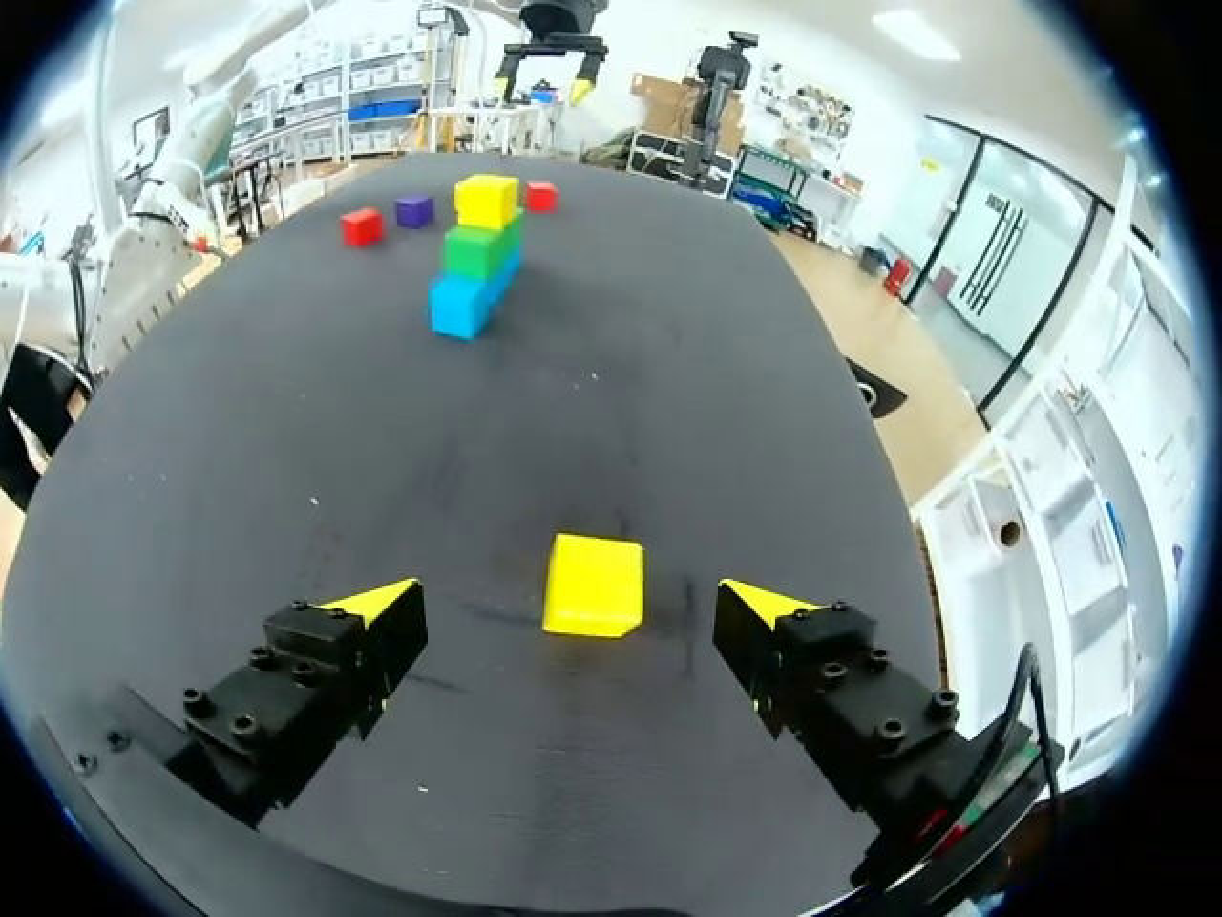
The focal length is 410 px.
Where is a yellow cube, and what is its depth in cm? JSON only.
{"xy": [596, 574], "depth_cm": 13.2}
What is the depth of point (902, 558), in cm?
19.1
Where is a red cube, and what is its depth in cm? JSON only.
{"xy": [363, 224], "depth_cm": 29.8}
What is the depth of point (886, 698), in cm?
4.2
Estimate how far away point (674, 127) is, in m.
2.768
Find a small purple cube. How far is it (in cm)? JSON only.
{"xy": [413, 211], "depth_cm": 33.4}
